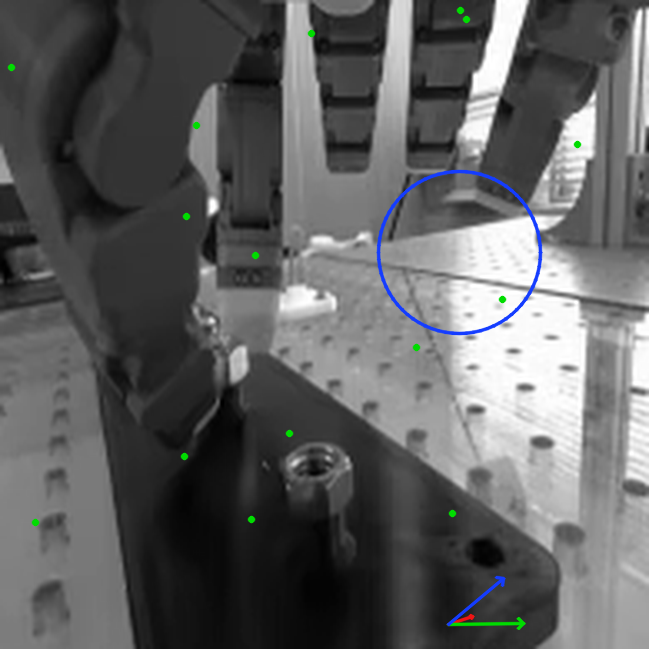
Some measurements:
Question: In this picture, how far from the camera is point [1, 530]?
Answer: I'd say 11.6 cm.

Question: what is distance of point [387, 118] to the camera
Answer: It's about 323.6 cm away.

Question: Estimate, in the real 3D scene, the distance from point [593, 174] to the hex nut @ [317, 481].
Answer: About 44.2 cm.

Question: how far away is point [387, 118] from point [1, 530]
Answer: Around 336.6 cm, point to point.

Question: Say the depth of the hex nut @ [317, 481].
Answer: About 7.9 cm.

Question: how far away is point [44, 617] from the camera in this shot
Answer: It's 8.9 cm away.

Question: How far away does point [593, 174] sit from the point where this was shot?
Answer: It's roughly 42.2 cm from the lens.

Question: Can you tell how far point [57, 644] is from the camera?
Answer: Point [57, 644] sits about 8.3 cm away.

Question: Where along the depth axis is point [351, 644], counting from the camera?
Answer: Approximately 7.0 cm.

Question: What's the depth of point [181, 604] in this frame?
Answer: About 8.0 cm from the camera.

